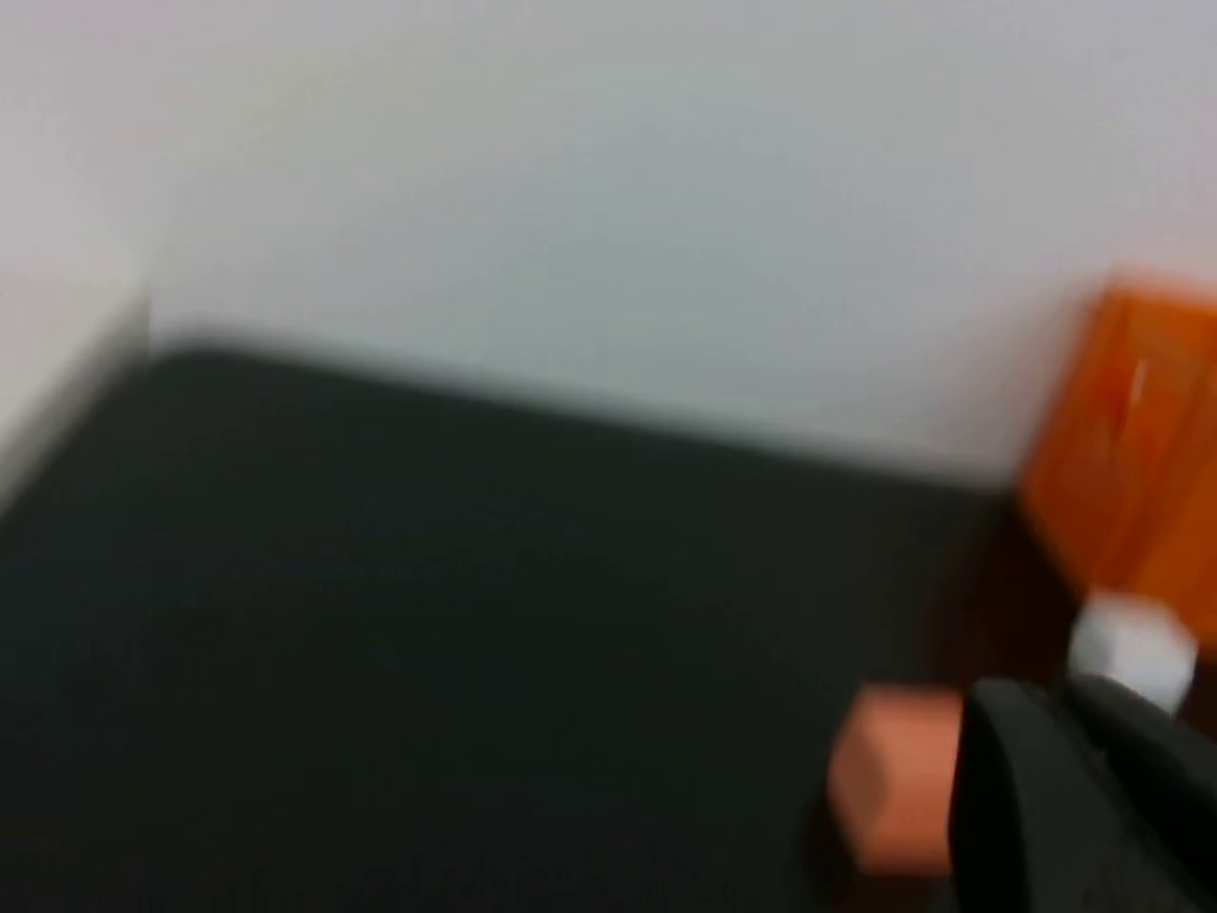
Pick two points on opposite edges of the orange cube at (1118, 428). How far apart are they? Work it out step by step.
Physical span ≈ 16.0 cm
Opposite edges: (1118, 282), (1118, 588)
Span in the image = 588 - 282 = 306 px
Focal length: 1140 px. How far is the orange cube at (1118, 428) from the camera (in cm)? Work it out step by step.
Distance = focal length × physical span / span in the image = 1140 × 16.0 / 306 = 59.6 cm
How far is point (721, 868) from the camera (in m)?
0.371
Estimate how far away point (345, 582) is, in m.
0.465
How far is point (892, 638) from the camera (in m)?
0.508
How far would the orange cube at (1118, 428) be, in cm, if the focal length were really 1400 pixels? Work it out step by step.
Distance = focal length × physical span / span in the image = 1400 × 16.0 / 306 = 73.2 cm
